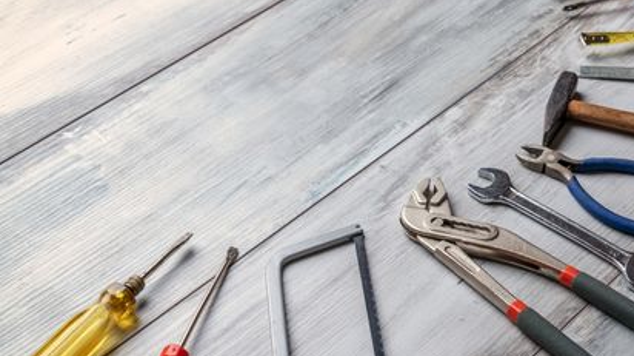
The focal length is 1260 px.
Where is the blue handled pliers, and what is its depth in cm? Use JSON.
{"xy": [597, 165], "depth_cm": 106.1}
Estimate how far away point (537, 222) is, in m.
1.04
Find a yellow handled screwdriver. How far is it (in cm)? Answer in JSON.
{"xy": [82, 338], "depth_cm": 97.7}
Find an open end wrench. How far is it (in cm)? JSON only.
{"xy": [574, 233], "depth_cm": 101.6}
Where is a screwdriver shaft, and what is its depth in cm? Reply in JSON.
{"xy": [211, 293], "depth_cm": 102.0}
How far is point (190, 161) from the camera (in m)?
1.13
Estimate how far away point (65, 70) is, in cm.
123.8
